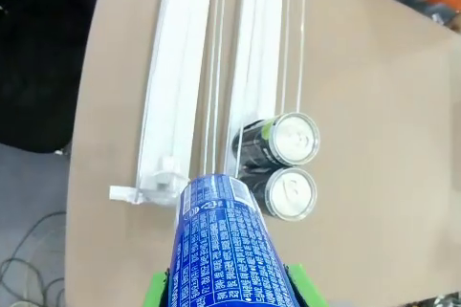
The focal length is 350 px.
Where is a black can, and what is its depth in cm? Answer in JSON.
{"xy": [285, 191], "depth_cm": 34.4}
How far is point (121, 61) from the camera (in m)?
0.443
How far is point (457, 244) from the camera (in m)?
0.611
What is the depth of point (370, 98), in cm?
54.5
